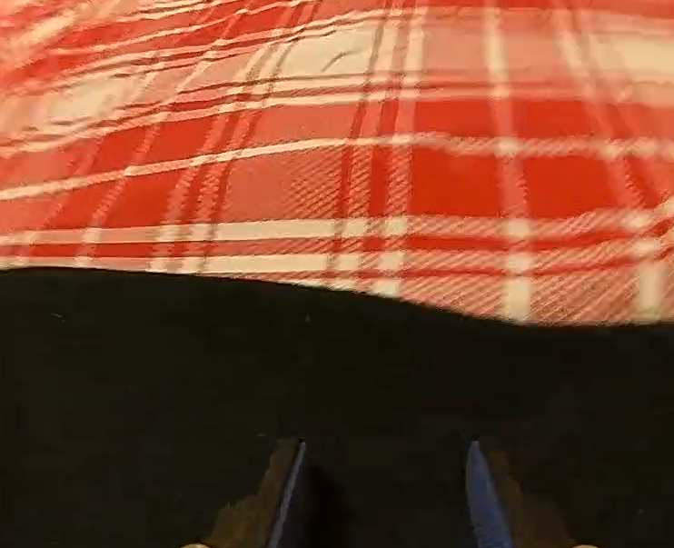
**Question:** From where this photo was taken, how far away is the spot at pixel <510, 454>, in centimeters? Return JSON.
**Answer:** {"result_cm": 11.9}

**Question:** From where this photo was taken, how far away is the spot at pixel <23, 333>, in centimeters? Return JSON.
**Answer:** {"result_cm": 18.3}

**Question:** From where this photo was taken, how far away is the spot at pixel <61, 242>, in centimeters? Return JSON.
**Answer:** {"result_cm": 23.0}

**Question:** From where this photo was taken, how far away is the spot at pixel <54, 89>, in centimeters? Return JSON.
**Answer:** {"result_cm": 35.2}

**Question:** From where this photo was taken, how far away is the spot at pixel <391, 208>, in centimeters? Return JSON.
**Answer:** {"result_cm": 19.3}

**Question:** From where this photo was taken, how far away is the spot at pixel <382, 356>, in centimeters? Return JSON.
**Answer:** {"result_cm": 14.6}

